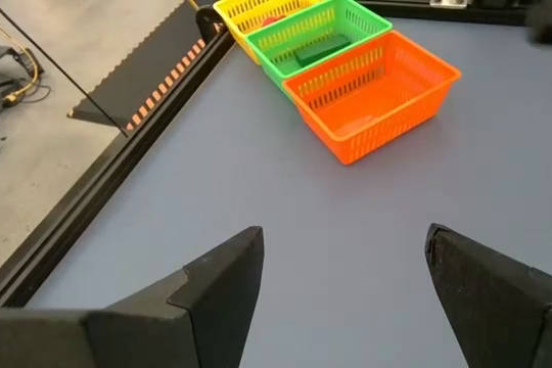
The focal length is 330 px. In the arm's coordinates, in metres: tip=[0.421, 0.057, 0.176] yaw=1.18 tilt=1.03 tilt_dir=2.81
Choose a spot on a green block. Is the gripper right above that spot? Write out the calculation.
Green block: at (313, 52)
Spot straight below the gripper: (353, 358)
Offset right in the image ≈ -0.026 m
Offset up in the image ≈ 0.369 m
Image right, in the arm's axes = (cos(yaw), sin(yaw)) = (cos(1.18), sin(1.18)) = (0.381, 0.925)
Image up, in the arm's axes = (-sin(yaw), cos(yaw)) = (-0.925, 0.381)
Move = offset right × image right + offset up × image up = -0.026 × (0.381, 0.925) + 0.369 × (-0.925, 0.381) = (-0.351, 0.117) m
Goal = tip + move = (0.421, 0.057) + (-0.351, 0.117) = (0.070, 0.174) m
Distance to move = √((-0.351)² + 0.117²) = 0.370 m
Lined up (within 0.02 m)? 0.370 ≥ 0.02, so no
